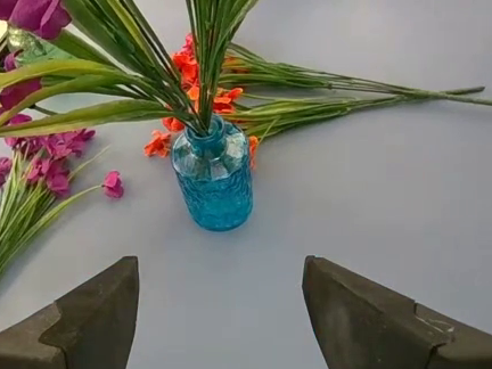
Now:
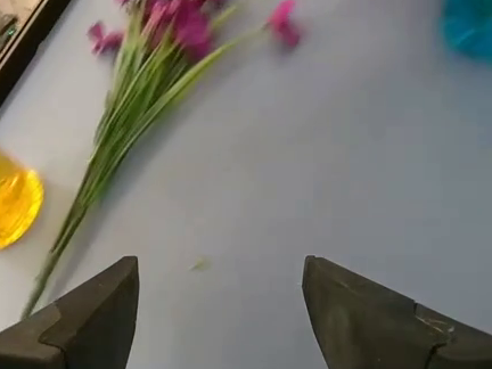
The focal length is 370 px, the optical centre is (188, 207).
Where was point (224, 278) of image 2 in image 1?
hidden
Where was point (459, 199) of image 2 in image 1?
[181, 302]
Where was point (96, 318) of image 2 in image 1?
on the gripper
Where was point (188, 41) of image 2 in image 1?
[54, 187]
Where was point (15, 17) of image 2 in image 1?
out of view
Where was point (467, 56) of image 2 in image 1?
[197, 223]
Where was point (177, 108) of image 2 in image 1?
[46, 230]
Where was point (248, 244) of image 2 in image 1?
hidden
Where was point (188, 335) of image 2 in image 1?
out of view
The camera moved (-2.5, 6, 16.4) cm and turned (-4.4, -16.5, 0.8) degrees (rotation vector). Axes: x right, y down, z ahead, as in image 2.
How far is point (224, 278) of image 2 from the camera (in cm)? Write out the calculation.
In image 1: hidden, so can't triangulate
Depth by eye ~ 18.1 cm
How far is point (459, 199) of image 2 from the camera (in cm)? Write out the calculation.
In image 1: (181, 302)
Lens distortion: small
With the camera's turn undone = (181, 302) rotated by (4.4, 16.5, -0.8) degrees = (290, 274)
Parallax in x = 290 - 459 = -169 px
Pixels from centre = 290 - 188 = 102 px
Depth = (focal length * move right - pixels from centre * move ahead) / parallax = (370 * (-2.5) - 102 * 16.4) / (-169) = (-925 - 1672.8) / (-169) = -2597.8 / (-169) = 15.4 cm
